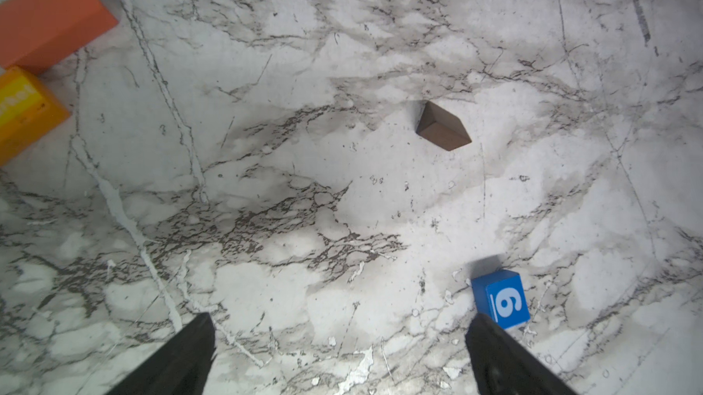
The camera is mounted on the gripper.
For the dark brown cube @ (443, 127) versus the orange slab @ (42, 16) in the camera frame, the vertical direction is down.
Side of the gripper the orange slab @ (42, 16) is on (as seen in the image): left
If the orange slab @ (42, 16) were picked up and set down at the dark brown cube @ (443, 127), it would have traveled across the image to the right.
